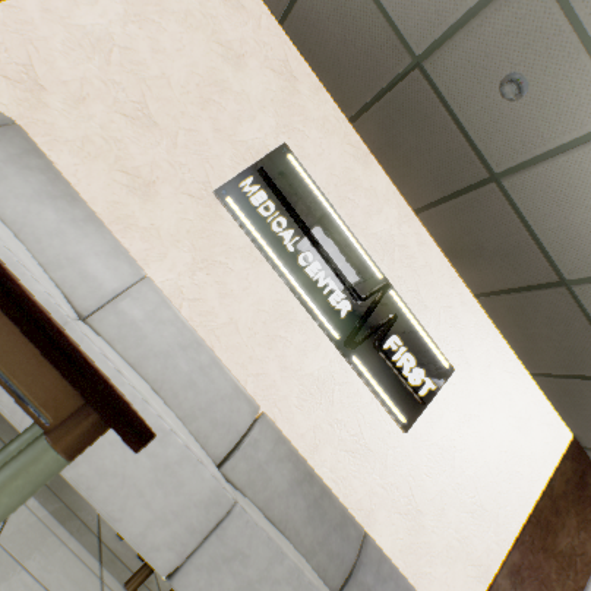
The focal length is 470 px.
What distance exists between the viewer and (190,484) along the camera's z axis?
2381 millimetres

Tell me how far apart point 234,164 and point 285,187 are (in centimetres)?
43

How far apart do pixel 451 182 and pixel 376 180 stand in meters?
0.71

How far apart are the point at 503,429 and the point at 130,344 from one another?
3.42 m

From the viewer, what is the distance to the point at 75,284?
112 inches

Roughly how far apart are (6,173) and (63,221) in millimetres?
390

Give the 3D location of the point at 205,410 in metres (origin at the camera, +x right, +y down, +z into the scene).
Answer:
(-0.55, 0.71, 3.06)

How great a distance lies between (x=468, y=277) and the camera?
423cm

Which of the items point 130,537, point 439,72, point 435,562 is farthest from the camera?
point 435,562

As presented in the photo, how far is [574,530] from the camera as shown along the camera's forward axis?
14.9 ft

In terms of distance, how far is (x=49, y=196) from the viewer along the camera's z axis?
2889mm

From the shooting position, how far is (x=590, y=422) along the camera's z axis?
4.33 metres

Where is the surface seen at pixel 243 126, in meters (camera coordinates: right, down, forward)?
(-0.40, -1.35, 3.67)

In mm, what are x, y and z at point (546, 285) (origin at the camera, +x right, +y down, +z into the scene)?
(2037, -86, 3636)

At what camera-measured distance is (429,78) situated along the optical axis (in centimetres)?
316

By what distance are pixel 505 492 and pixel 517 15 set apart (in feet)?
12.8

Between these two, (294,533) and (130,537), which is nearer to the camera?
(130,537)

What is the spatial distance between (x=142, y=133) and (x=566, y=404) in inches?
175

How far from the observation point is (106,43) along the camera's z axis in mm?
3337

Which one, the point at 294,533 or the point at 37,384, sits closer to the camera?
the point at 37,384

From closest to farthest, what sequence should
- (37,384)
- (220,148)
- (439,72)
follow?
(37,384), (439,72), (220,148)

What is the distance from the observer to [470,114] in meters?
3.10

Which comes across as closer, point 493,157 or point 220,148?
point 493,157
